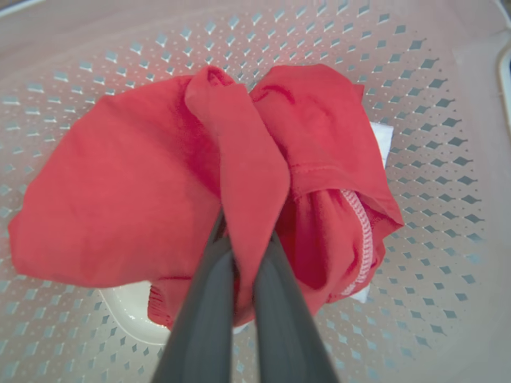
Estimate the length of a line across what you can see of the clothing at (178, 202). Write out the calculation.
Real size ≈ 23.4 cm
Endpoints: (9, 229), (384, 171)
Size in the image = √((384 − 9)² + (229 − 171)²) = 379 px
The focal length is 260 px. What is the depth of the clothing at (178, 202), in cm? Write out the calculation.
Distance = focal length × real size ÷ size in the image = 260 × 23.4 ÷ 379 = 16.1 cm
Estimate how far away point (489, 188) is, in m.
0.147
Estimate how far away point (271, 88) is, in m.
0.181
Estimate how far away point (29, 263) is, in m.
0.143
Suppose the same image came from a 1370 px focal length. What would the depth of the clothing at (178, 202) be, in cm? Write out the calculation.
Distance = focal length × real size ÷ size in the image = 1370 × 23.4 ÷ 379 = 84.6 cm
